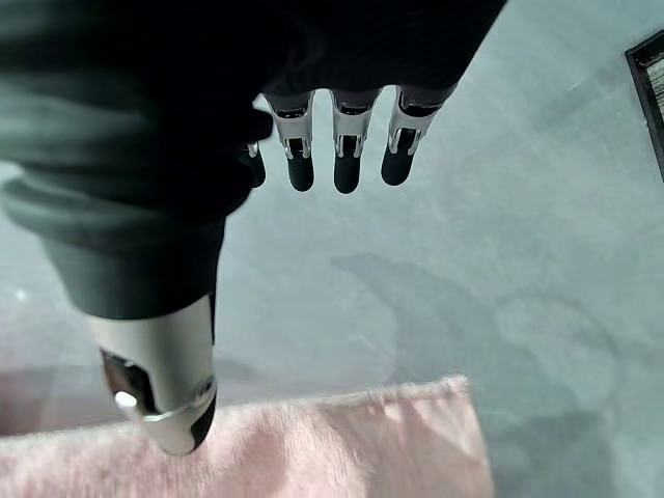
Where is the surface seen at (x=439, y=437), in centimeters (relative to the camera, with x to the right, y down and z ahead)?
(10.2, 14.3, 27.0)

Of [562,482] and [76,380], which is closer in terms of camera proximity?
[76,380]

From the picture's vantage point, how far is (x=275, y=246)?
0.26m

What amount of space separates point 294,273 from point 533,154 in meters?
0.34

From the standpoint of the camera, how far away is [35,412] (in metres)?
0.19

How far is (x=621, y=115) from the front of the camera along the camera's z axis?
476mm

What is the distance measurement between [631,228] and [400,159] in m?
0.47

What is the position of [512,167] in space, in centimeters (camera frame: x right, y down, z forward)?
(22.3, -11.0, 37.2)

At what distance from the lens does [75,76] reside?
0.132 feet

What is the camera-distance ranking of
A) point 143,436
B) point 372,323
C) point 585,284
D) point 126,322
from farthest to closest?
point 585,284, point 372,323, point 143,436, point 126,322

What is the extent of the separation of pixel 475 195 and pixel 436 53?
30.7 centimetres

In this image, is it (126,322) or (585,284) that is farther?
(585,284)

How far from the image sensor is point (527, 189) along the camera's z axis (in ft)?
1.23

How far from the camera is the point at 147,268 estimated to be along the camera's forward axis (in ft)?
0.20

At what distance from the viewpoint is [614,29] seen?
1.650 feet

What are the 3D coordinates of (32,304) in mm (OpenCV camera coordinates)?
(-172, 25, 200)

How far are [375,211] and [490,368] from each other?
0.610 feet

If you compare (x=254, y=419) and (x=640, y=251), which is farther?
(x=640, y=251)

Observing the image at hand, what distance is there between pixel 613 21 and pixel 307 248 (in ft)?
2.09

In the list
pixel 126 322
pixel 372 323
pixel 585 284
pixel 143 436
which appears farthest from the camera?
pixel 585 284

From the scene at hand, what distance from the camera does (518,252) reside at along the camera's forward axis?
35.2cm

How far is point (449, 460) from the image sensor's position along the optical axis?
269 mm

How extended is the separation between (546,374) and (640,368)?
16.6cm
